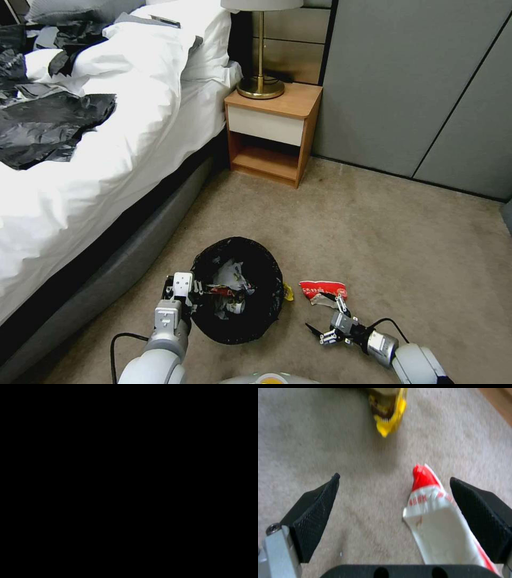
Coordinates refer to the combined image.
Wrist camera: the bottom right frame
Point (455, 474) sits 0.28 meters from the camera.
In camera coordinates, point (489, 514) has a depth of 0.08 meters.
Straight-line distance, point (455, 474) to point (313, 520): 0.28 meters.
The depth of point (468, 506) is 0.10 meters.
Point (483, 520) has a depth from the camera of 0.08 meters.
